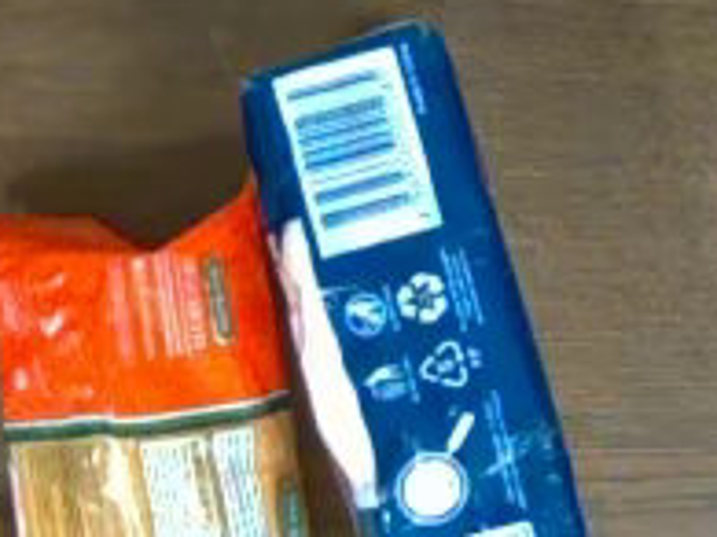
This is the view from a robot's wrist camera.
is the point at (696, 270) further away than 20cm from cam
yes
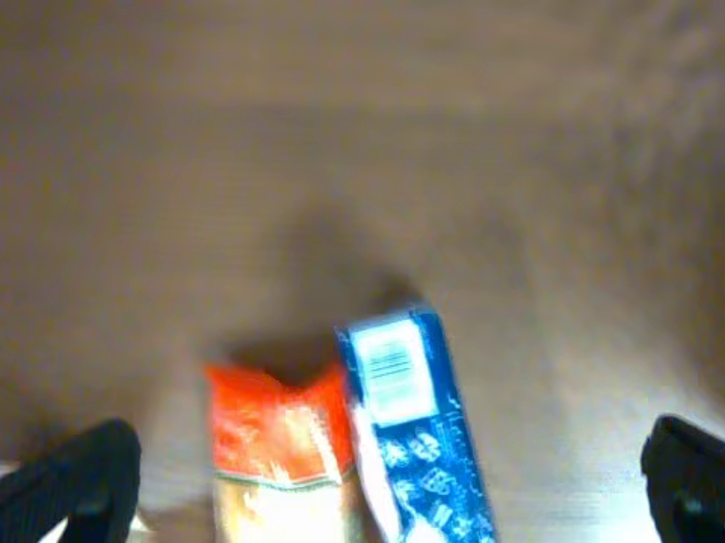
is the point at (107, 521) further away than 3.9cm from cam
yes
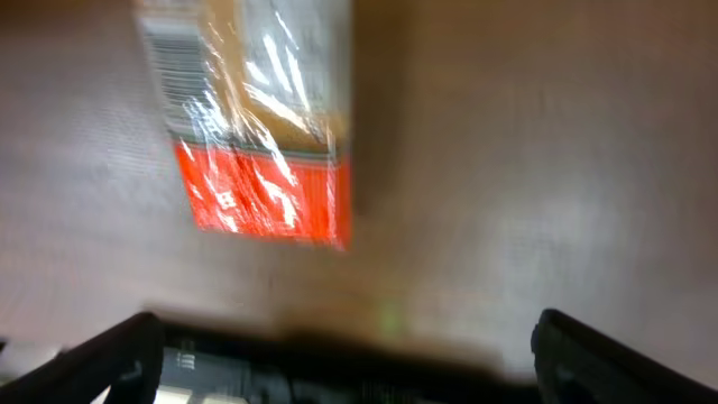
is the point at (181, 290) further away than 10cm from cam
yes
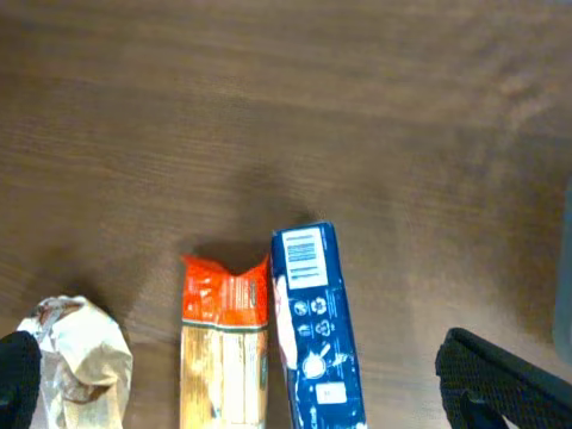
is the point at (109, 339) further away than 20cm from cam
yes
